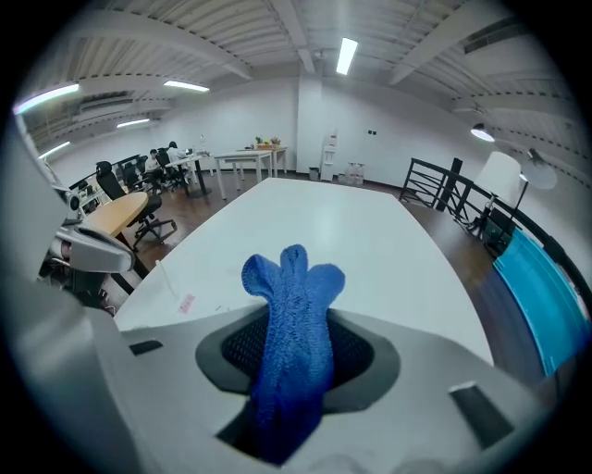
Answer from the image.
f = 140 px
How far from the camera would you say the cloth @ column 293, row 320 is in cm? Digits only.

7.3

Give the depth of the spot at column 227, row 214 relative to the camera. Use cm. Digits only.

33.8

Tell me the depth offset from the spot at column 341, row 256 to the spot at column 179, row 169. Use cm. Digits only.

199.0

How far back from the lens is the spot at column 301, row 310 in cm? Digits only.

7.8

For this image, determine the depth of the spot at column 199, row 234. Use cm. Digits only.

26.6

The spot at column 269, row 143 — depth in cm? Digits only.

306.9

